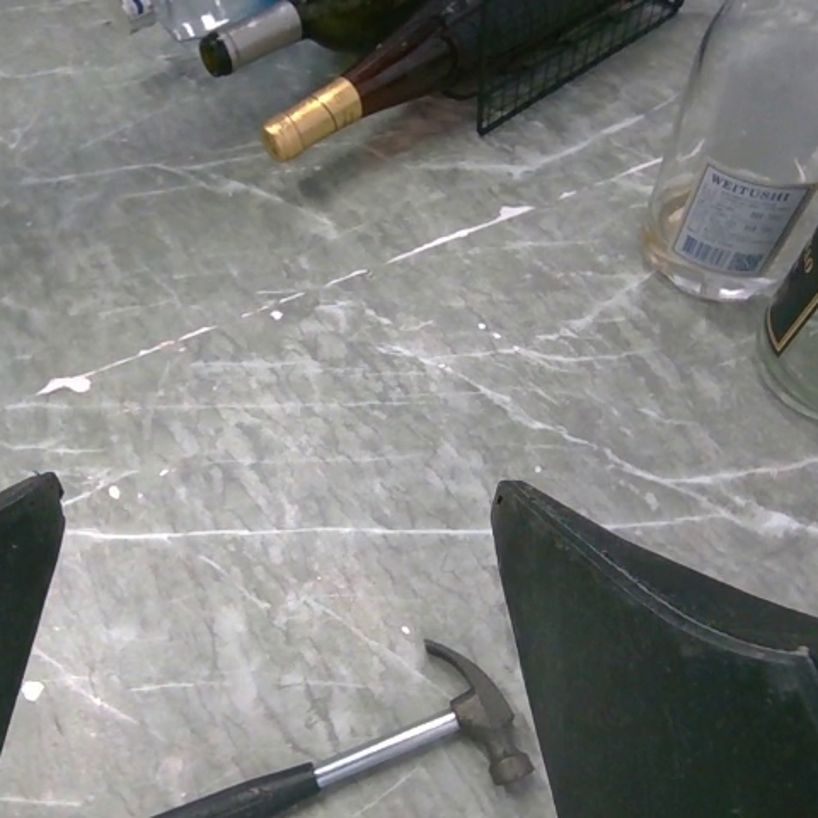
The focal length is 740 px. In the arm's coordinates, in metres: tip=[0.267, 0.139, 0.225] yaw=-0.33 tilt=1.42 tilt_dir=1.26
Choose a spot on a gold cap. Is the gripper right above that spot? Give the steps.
Gold cap: at (331, 109)
Spot straight below the gripper: (355, 698)
Error right in the image ≈ -0.001 m
Error up in the image ≈ 0.341 m
Image right, in the arm's axes = (cos(yaw), sin(yaw)) = (cos(-0.33), sin(-0.33)) = (0.946, -0.324)
Image up, in the arm's axes = (-sin(yaw), cos(yaw)) = (0.324, 0.946)
Move = error right · image right + error up · image up = -0.001 · (0.946, -0.324) + 0.341 · (0.324, 0.946) = (0.110, 0.323) m
New position = tip + move = (0.267, 0.139) + (0.110, 0.323) = (0.377, 0.462) m
Length of the move = √(0.110² + 0.323²) = 0.341 m
Lined up (within 0.02 m)? 0.341 ≥ 0.02, so no
